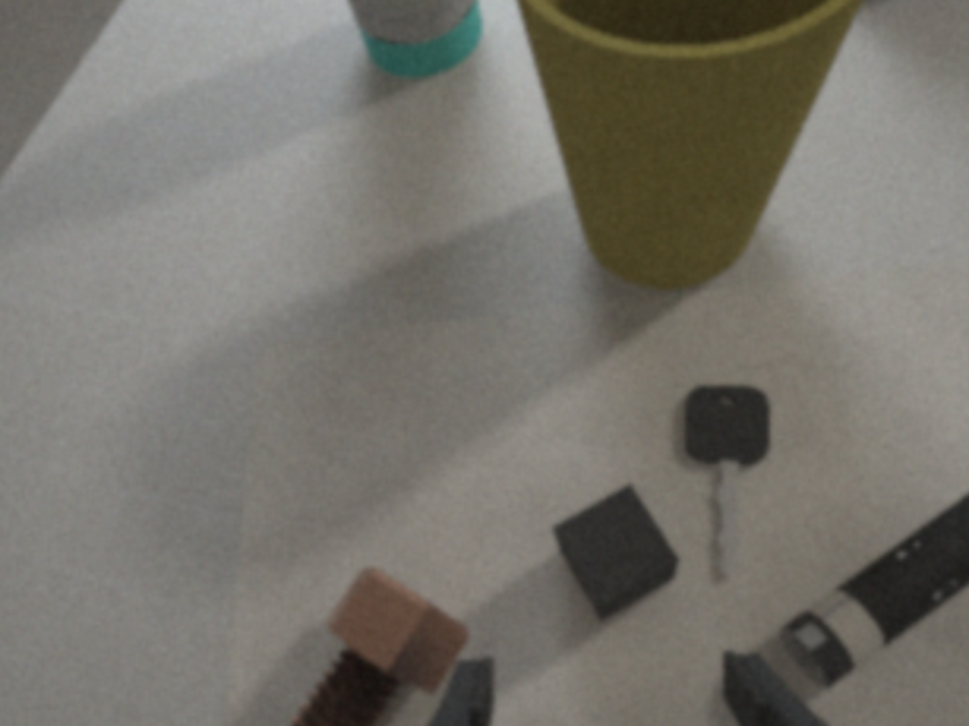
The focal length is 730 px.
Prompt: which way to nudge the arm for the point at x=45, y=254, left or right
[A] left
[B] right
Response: [A]

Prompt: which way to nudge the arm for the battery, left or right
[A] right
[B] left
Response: [A]

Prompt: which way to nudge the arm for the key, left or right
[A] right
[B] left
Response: [A]

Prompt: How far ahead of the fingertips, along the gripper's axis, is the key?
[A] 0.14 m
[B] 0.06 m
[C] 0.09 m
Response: [C]

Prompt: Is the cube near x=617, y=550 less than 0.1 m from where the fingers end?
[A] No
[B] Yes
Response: [B]

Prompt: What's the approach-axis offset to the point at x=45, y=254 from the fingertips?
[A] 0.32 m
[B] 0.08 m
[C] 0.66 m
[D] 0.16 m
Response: [D]

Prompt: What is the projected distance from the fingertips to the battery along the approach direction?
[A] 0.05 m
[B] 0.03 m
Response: [A]

